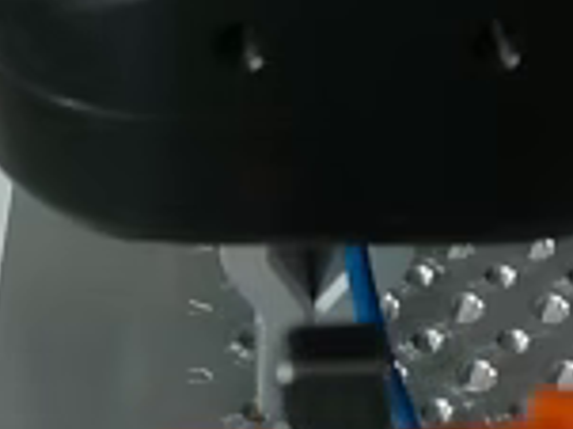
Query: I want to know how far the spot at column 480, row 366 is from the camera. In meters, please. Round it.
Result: approximately 0.27 m
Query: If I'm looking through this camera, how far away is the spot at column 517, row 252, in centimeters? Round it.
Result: approximately 29 cm
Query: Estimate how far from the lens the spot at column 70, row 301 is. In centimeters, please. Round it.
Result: approximately 27 cm
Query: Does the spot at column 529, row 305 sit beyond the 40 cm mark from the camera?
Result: no
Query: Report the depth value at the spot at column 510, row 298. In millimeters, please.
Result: approximately 280 mm
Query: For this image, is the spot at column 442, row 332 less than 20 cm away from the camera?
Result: no
